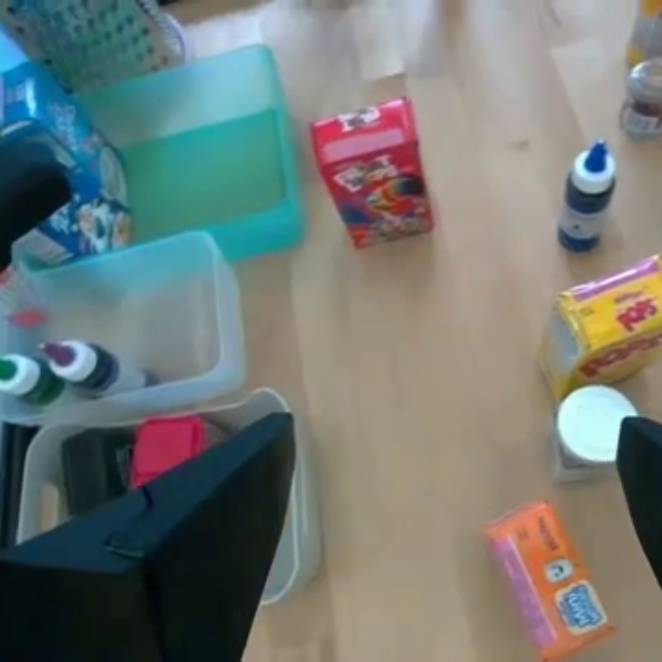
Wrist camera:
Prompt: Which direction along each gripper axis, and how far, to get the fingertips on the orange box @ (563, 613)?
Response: right by 7.1 centimetres, down by 17.4 centimetres, forward by 13.3 centimetres

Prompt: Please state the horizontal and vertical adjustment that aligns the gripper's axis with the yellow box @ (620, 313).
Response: right by 11.6 centimetres, down by 4.8 centimetres

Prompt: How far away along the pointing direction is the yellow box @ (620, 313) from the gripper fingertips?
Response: 23.0 centimetres

